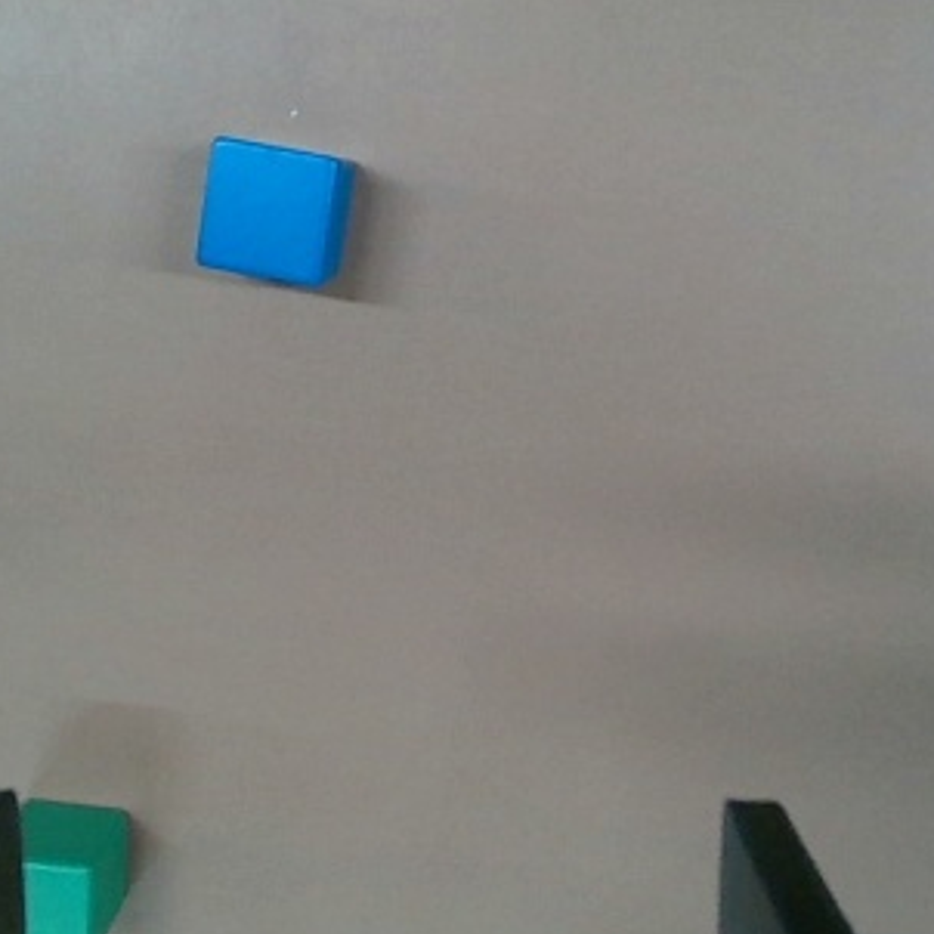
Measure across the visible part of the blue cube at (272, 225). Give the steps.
Real size ≈ 5.2 cm
Edges: (262, 280), (289, 146)
Apparent size = sqrt((289 - 262)^2 + (280 - 146)^2) = 137 px
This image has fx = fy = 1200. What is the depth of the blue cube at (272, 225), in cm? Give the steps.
Distance = focal length * real size / apparent size = 1200 * 5.2 / 137 = 45.5 cm
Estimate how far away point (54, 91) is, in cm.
50.0
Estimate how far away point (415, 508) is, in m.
0.526
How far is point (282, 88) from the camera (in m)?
0.496
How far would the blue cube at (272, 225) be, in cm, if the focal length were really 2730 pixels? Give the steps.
Distance = focal length * real size / apparent size = 2730 * 5.2 / 137 = 103.6 cm
